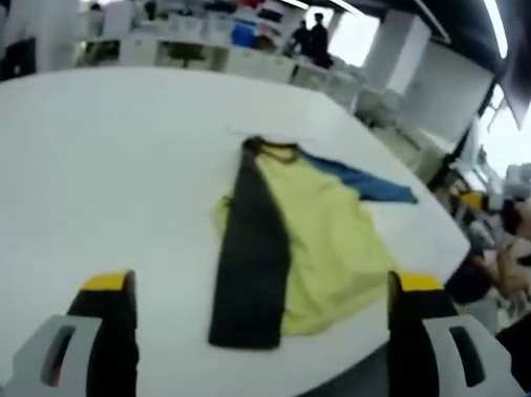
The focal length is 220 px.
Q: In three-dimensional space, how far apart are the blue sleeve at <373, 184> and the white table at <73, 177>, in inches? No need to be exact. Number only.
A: 29
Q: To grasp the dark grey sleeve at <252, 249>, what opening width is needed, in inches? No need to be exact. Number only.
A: 4
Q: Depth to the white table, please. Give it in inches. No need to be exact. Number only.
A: 12
